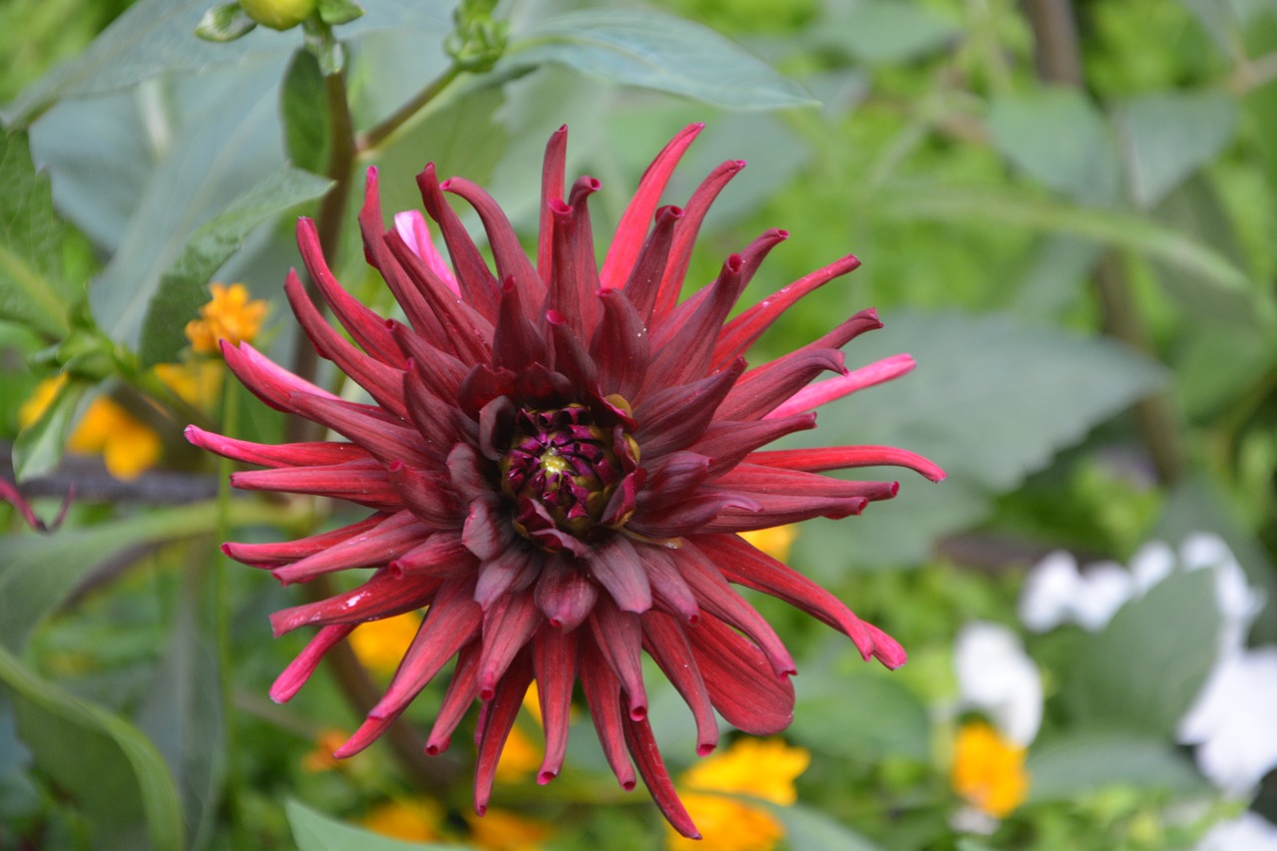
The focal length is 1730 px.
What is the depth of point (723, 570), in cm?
30.9
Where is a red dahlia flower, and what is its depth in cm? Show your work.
Position in the image: (565, 468)
Edges: (227, 345), (902, 651)
Size in pixels = sqrt((902 - 227)**2 + (651 - 345)**2) = 741 px
True size ~ 12.8 cm
Distance from the camera = focal length * true size / size in pixels = 1730 * 12.8 / 741 = 29.9 cm
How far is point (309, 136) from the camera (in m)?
0.347
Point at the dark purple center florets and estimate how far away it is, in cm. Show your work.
Position in the image: (564, 473)
Edges: (539, 546), (585, 408)
Size in pixels = sqrt((585 - 539)**2 + (546 - 408)**2) = 145 px
True size ~ 2.5 cm
Distance from the camera = focal length * true size / size in pixels = 1730 * 2.5 / 145 = 29.8 cm
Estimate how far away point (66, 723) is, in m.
0.364
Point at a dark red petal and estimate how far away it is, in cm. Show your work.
Position in the image: (847, 459)
Edges: (750, 456), (944, 472)
Size in pixels = sqrt((944 - 750)**2 + (472 - 456)**2) = 195 px
True size ~ 3.5 cm
Distance from the camera = focal length * true size / size in pixels = 1730 * 3.5 / 195 = 31.1 cm
